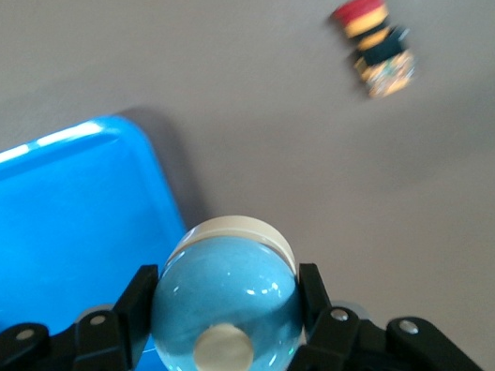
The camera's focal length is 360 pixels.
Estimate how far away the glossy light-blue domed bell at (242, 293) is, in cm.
13.2
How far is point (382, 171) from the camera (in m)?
0.32
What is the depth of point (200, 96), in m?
0.32
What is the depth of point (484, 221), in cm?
33.0
